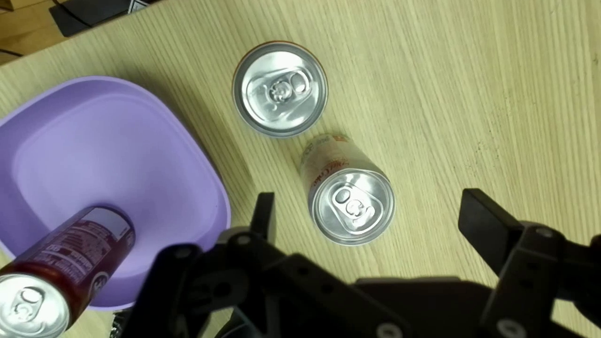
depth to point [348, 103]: 30.4 centimeters.
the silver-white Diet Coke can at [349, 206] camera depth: 21.7 centimeters.
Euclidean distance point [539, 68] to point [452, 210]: 14.9 centimeters.
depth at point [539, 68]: 30.8 centimeters.
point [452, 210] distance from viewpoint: 33.9 centimeters.
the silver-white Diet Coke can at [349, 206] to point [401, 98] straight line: 13.7 centimeters.
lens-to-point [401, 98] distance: 30.6 centimeters.
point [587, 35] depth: 30.3 centimeters.
